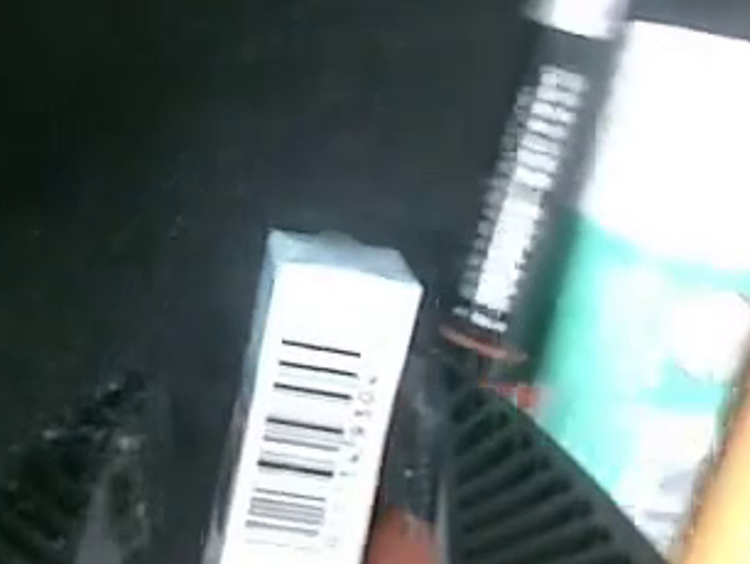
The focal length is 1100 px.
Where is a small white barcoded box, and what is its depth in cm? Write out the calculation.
Position in the image: (302, 491)
Opposite edges: (226, 484), (370, 513)
Size in the image = sqrt((370 - 226)^2 + (513 - 484)^2) = 147 px
True size ≈ 1.7 cm
Depth = focal length * true size / size in the image = 1100 * 1.7 / 147 = 12.7 cm
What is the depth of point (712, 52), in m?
0.116
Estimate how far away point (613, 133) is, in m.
0.119
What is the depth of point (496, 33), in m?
0.124
